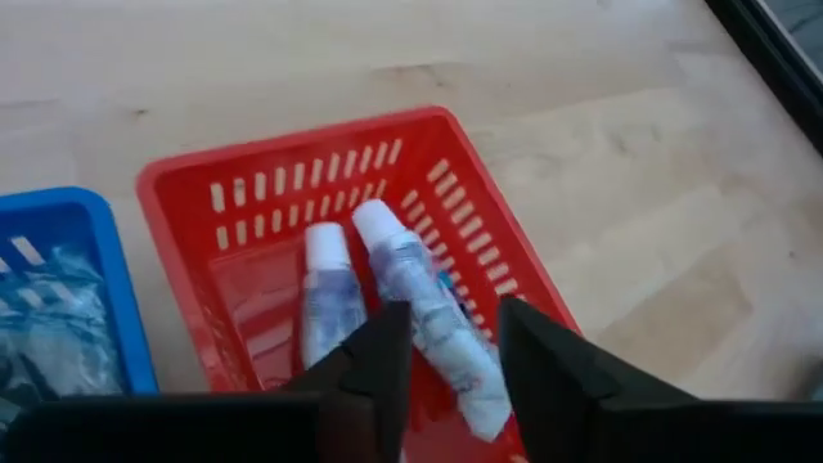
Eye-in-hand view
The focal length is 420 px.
In the photo, the red tray seen at x=180, y=193 is found to the left of the gripper.
Measured from the fingertips in the gripper frame, the blue tray seen at x=109, y=257 lies 0.083m to the left, 0.017m up and 0.006m back.
Seen from the wrist camera, the red tray seen at x=180, y=193 sits off the gripper axis vertically, at 0.025m up.
Judging by eye, the red tray seen at x=180, y=193 is 0.124m from the camera.
